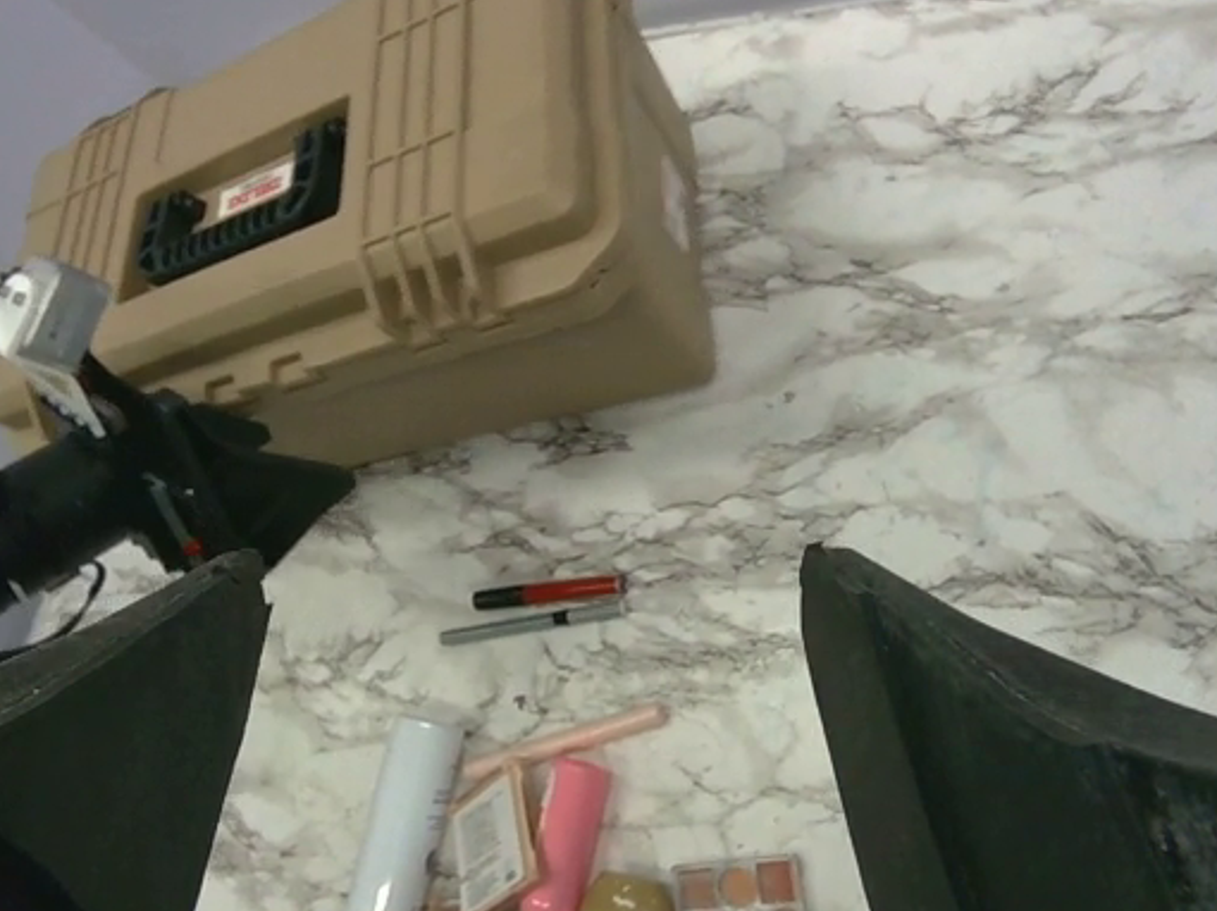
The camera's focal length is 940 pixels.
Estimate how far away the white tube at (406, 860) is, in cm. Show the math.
Real size ≈ 4.2 cm
Endpoints: (362, 850), (431, 867)
Size in pixels = √((431 - 362)² + (867 - 850)²) = 71 px
Depth = focal length · real size / size in pixels = 940 · 4.2 / 71 = 55.6 cm
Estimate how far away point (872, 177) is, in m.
0.58
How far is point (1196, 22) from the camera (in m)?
0.51
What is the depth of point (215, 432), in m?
0.43
